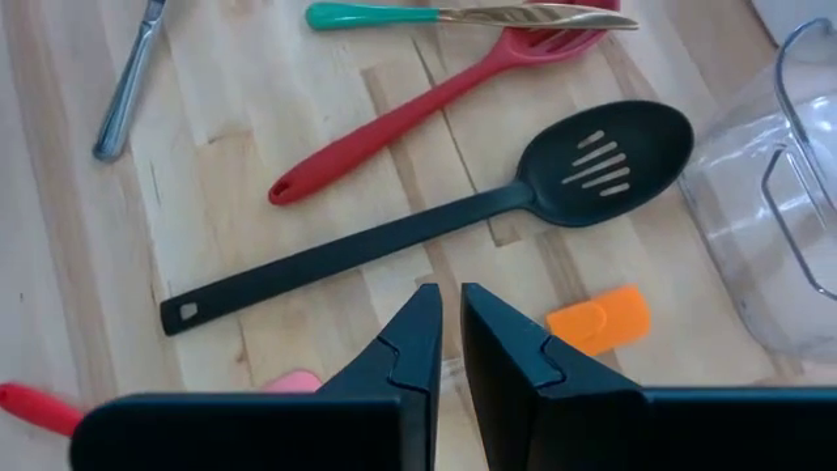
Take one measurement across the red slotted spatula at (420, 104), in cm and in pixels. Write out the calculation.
Real span ≈ 21.5 cm
Endpoints: (282, 176), (565, 30)
Apparent span = sqrt((565 - 282)^2 + (176 - 30)^2) = 318 px
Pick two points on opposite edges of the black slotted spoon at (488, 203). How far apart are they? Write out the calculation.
Real span ≈ 34.8 cm
Endpoints: (162, 323), (691, 130)
Apparent span = sqrt((691 - 162)^2 + (323 - 130)^2) = 563 px
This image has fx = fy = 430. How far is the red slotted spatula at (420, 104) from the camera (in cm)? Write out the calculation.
Depth = focal length * real span / apparent span = 430 * 21.5 / 318 = 29.1 cm
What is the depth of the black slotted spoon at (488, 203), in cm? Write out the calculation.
Depth = focal length * real span / apparent span = 430 * 34.8 / 563 = 26.6 cm
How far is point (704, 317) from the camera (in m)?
0.26
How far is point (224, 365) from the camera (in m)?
0.27
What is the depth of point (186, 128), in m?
0.31
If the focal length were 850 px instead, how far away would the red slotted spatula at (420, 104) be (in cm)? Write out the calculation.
Depth = focal length * real span / apparent span = 850 * 21.5 / 318 = 57.5 cm
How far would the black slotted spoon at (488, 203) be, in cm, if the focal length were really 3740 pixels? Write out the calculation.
Depth = focal length * real span / apparent span = 3740 * 34.8 / 563 = 231.2 cm
